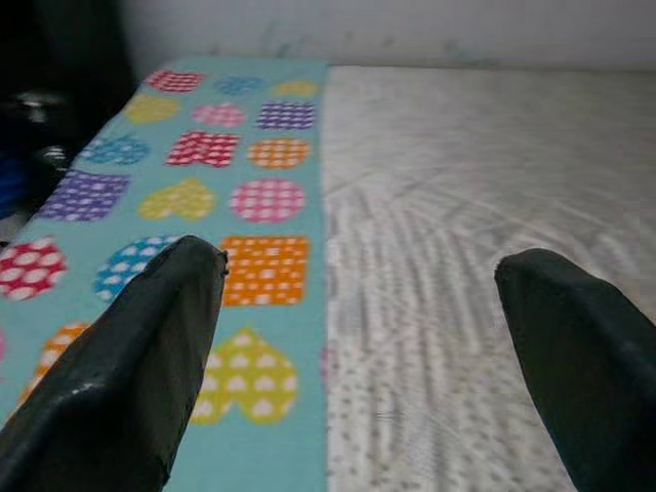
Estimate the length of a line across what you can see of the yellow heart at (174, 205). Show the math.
Actual size ≈ 12.1 cm
Endpoints: (143, 218), (211, 191)
Apparent size = √((211 − 143)² + (218 − 191)²) = 73 px
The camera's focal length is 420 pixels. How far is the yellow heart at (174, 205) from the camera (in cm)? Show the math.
Depth = focal length × actual size / apparent size = 420 × 12.1 / 73 = 69.6 cm
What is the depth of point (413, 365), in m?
0.483
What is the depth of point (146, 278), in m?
0.075
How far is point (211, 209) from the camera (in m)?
0.706
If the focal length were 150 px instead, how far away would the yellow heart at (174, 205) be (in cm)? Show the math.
Depth = focal length × actual size / apparent size = 150 × 12.1 / 73 = 24.9 cm
